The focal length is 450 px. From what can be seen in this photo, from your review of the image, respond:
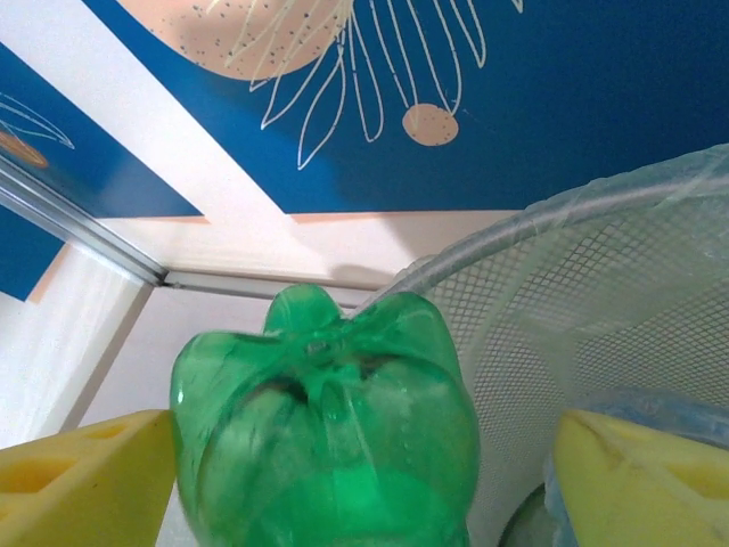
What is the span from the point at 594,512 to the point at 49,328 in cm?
74.3

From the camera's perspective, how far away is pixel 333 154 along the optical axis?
33.1 cm

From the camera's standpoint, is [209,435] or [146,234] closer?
[209,435]

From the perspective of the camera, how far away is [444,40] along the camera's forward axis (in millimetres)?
221

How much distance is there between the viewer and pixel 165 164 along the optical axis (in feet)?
1.413

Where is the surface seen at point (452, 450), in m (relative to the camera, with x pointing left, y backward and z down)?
(-0.017, -0.085, 0.034)

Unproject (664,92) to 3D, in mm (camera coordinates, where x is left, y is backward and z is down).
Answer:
(-141, -207, -85)

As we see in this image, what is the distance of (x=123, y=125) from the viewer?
0.393m

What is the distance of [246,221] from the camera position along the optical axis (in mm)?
482

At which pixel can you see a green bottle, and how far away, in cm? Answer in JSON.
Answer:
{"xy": [325, 438], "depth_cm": 7.9}

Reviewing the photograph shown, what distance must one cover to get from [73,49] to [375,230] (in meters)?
0.268

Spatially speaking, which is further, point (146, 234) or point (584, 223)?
point (146, 234)

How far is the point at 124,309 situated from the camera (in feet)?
2.376

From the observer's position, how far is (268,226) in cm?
47.6

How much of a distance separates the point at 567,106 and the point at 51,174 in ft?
1.929

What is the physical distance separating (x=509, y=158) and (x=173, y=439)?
0.250 meters

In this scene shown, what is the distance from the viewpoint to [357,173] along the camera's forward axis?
34.3 centimetres
